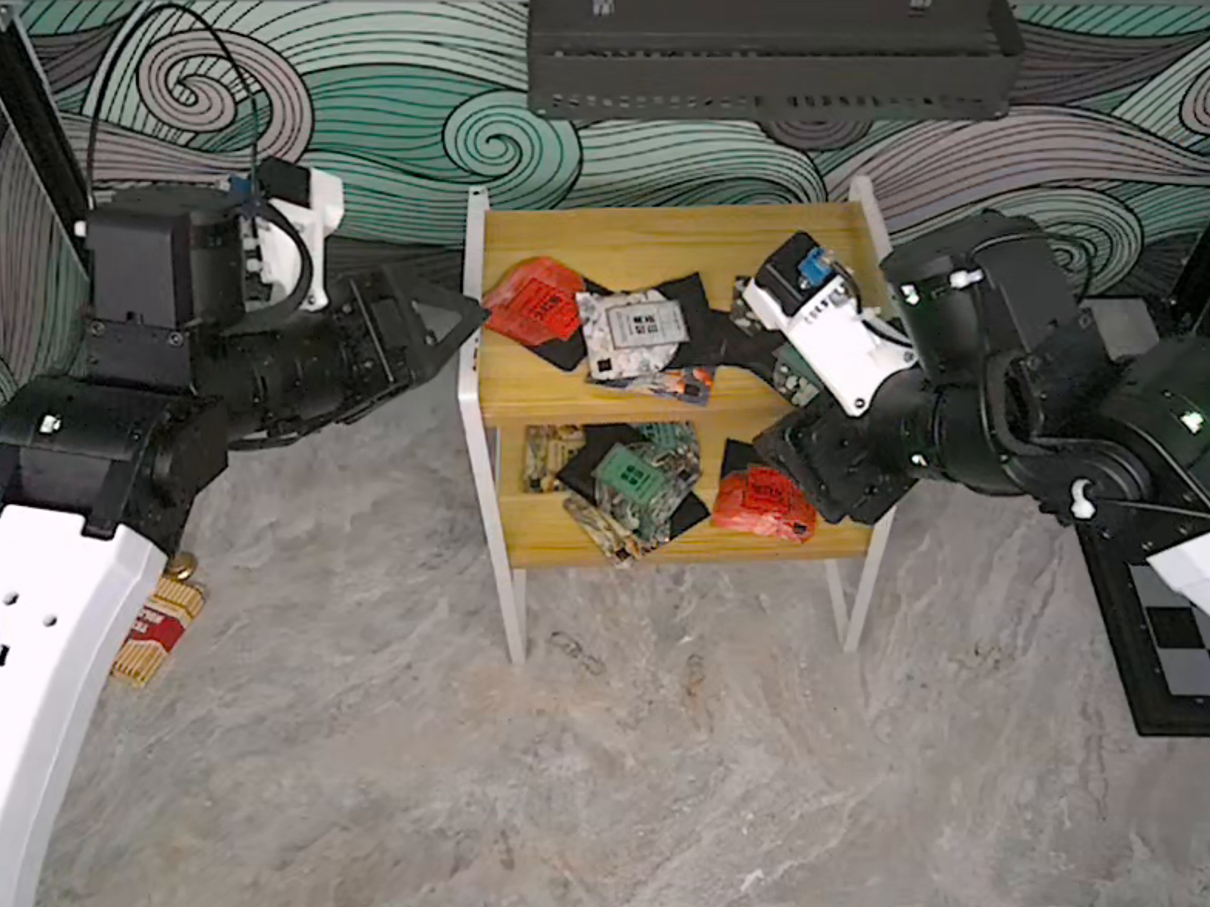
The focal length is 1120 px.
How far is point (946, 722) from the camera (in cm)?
92.9
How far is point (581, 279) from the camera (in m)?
0.782
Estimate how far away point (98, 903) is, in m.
0.838
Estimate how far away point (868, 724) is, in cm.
92.8
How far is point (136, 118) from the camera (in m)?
1.108
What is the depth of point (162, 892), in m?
0.835
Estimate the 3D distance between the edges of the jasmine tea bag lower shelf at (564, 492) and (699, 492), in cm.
10.6
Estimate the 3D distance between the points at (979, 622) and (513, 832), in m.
0.441
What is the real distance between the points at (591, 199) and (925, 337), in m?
0.719
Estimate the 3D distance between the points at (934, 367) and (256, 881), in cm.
65.3
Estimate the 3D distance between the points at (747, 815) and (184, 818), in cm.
44.0
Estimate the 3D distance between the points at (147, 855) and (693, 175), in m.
0.787
